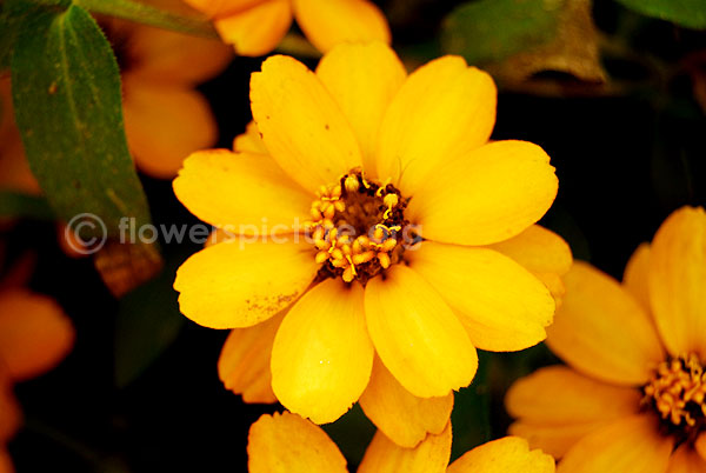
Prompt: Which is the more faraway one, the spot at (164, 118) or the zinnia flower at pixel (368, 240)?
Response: The spot at (164, 118).

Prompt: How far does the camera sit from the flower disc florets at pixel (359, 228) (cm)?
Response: 15.0 centimeters.

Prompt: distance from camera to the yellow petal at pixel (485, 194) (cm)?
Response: 14.0 centimeters.

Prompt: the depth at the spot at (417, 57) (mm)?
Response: 180 millimeters.

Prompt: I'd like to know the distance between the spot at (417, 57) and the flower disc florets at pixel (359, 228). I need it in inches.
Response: 1.5 inches.

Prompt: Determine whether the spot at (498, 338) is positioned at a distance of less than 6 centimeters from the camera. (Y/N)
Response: N.

